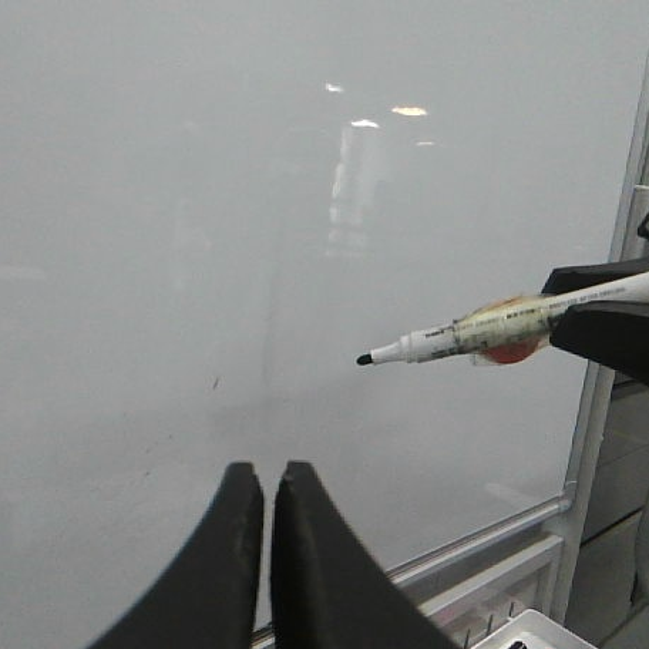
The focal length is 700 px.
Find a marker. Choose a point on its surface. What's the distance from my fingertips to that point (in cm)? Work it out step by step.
Where the fingertips would meet: at (270, 512), depth ≈ 11.6 cm
Marker: at (517, 320), depth ≈ 29.6 cm
Forward = object depth - fingertip depth = 29.6 - 11.6 = 18.0 cm
Right of the fingertips ≈ 10.3 cm
Down from the fingertips ≈ -3.0 cm
Straight-line distance = √(forward² + right² + down²) = √(18.0² + 10.3² + (-3.0)²) = 21.0 cm
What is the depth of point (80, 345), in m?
0.302
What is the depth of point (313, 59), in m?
0.362
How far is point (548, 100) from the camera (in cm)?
52.8
